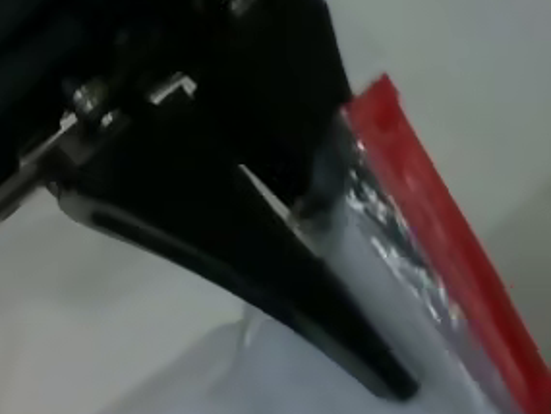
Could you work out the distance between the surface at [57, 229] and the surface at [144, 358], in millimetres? 78 mm
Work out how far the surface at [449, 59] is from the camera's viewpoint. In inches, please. 16.9 in
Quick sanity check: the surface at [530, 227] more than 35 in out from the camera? no
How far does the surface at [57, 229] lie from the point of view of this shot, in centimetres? 45.5 cm
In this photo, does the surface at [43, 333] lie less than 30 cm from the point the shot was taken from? no
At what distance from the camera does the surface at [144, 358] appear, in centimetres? 40.3 cm
